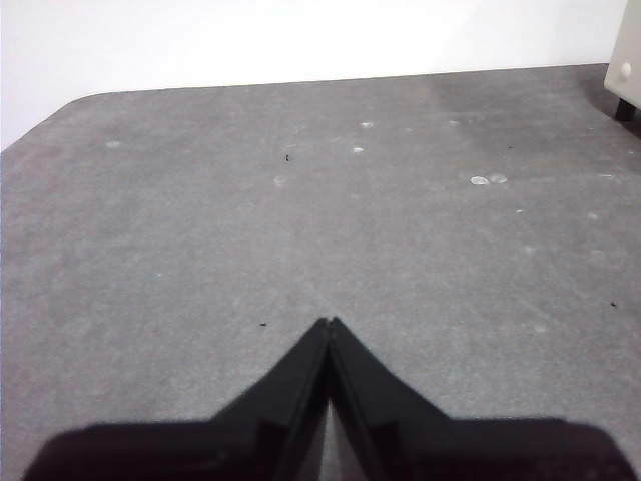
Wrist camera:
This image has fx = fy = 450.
The spot at column 549, row 30 is at a depth of 0.674 m.
The spot at column 549, row 275 is at a depth of 0.312 m.
The spot at column 238, row 191 is at a depth of 0.432 m.
